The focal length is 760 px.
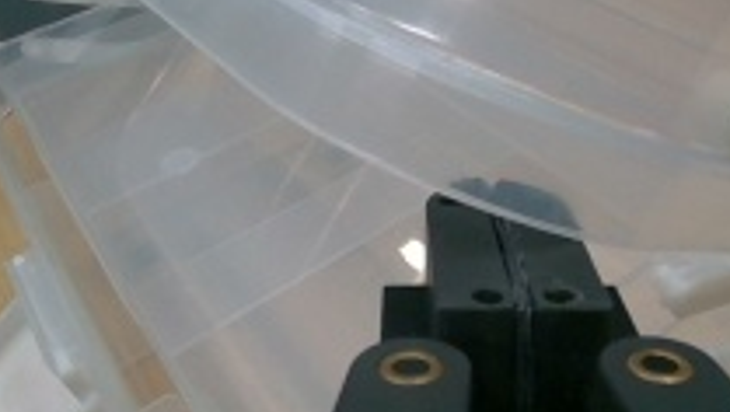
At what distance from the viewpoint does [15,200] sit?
28.0 cm

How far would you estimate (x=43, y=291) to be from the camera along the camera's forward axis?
24.2 cm

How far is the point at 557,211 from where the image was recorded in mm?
96

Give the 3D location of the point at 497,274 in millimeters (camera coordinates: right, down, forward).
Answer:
(15, 8, 85)

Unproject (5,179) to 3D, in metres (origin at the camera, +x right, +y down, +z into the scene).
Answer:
(-0.132, -0.010, 0.291)

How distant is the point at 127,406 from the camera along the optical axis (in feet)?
0.675

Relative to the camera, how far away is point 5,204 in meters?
0.458

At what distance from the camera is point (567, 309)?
78 millimetres

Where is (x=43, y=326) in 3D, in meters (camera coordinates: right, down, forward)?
(-0.093, 0.035, 0.230)

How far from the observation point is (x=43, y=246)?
26.0 cm

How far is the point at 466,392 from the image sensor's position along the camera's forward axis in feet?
0.219

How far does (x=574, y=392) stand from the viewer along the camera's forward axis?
0.078 m

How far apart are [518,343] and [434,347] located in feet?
0.037
